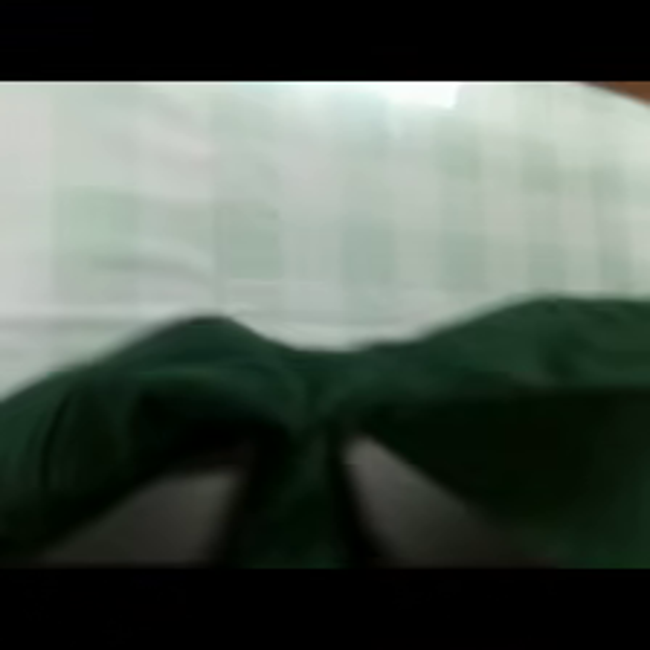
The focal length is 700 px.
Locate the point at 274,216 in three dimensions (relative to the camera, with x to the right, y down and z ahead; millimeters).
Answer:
(-15, -64, 373)

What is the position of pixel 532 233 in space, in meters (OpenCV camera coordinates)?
(0.159, -0.071, 0.482)

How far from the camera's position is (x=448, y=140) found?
45.1cm

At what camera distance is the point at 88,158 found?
32.4cm

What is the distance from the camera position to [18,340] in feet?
0.972

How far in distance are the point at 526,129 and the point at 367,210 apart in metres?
0.166

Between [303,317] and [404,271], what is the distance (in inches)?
3.12

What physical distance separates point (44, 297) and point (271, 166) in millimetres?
141

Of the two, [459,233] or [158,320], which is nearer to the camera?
[158,320]

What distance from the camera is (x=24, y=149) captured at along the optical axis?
0.310 m

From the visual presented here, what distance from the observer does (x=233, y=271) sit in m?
0.355

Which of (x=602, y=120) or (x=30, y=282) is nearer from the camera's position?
(x=30, y=282)

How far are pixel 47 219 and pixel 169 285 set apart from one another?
0.204 ft

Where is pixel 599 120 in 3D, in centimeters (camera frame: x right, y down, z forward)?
(22.9, -16.7, 54.0)

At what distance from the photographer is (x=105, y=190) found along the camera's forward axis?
1.070 ft

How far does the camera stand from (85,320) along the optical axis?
1.022ft

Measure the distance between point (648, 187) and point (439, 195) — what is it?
0.232 m

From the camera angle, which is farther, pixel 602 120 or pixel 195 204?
pixel 602 120

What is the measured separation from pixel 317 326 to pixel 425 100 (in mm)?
176

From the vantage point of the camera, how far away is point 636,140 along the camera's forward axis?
56.4cm

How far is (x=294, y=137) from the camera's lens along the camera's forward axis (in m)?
0.388
